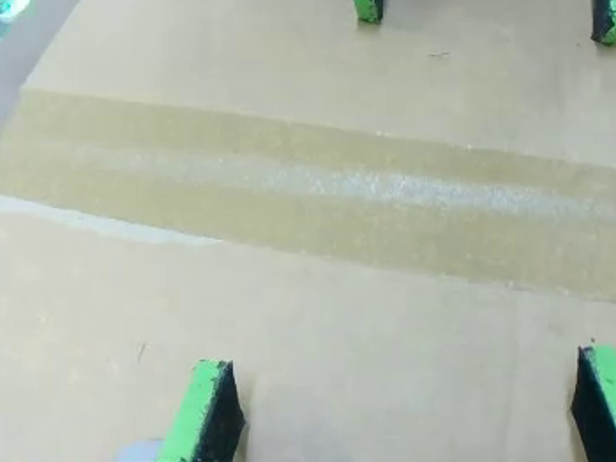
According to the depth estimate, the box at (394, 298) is 15.8cm from the camera.
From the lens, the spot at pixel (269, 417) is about 14.7cm away.
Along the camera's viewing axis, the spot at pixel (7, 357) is 16.3cm out.
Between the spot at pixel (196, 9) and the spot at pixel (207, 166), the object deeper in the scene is the spot at pixel (196, 9).
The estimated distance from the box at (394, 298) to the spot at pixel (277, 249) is 3.4cm.
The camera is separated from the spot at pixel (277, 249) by 17.0cm.
